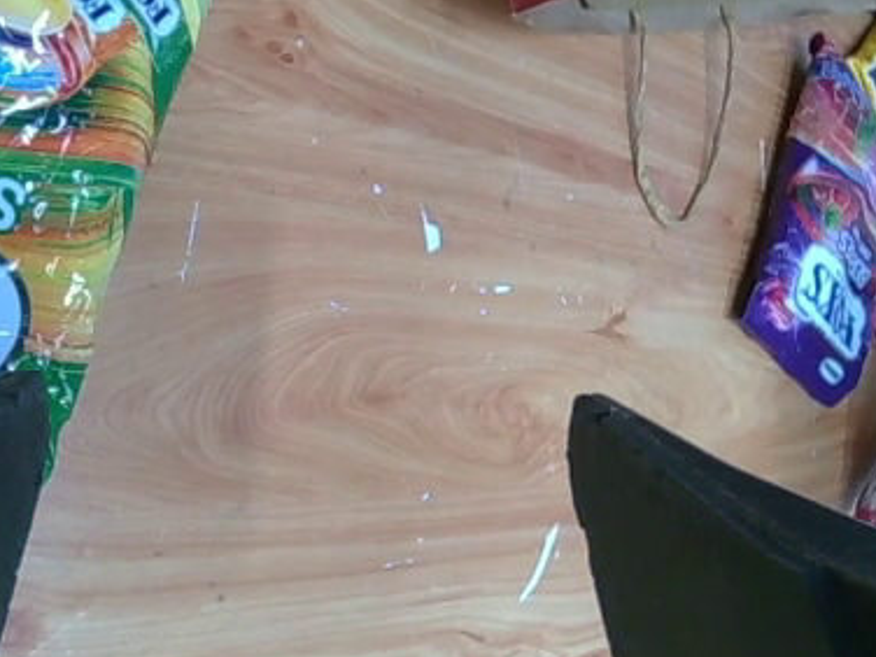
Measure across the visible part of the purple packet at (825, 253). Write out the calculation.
True size ≈ 15.2 cm
Edges: (794, 377), (866, 95)
Apparent size = √((866 - 794)² + (377 - 95)²) = 291 px
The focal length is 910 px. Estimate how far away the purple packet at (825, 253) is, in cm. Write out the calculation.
Depth = focal length × true size / apparent size = 910 × 15.2 / 291 = 47.5 cm
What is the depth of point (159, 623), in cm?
23.8
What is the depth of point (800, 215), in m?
0.445
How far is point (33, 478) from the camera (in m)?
0.142
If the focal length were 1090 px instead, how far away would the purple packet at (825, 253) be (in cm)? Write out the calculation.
Depth = focal length × true size / apparent size = 1090 × 15.2 / 291 = 56.9 cm
